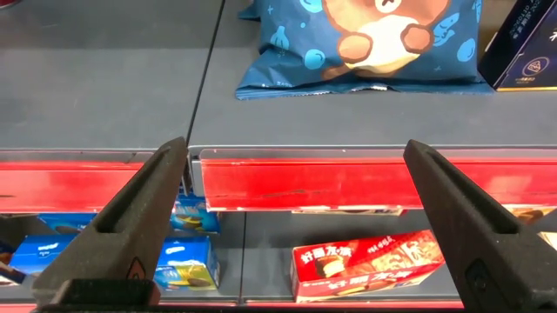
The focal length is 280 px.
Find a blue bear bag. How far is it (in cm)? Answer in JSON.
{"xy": [366, 43], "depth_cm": 19.4}
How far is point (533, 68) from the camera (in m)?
0.22
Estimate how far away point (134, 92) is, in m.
0.24
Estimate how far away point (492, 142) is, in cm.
19.8
